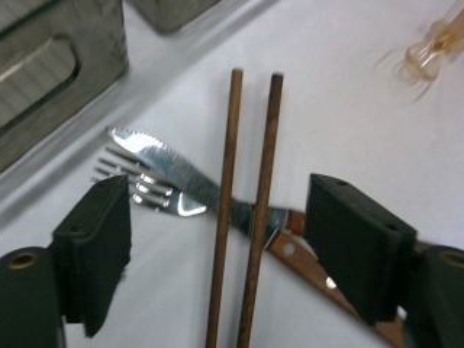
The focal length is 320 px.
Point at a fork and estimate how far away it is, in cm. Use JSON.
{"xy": [154, 195], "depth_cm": 17.5}
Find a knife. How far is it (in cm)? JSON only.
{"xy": [174, 168], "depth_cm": 17.8}
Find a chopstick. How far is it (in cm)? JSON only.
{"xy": [258, 224], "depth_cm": 16.8}
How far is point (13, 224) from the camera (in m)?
0.164
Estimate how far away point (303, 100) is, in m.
0.200
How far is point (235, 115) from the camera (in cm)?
18.8
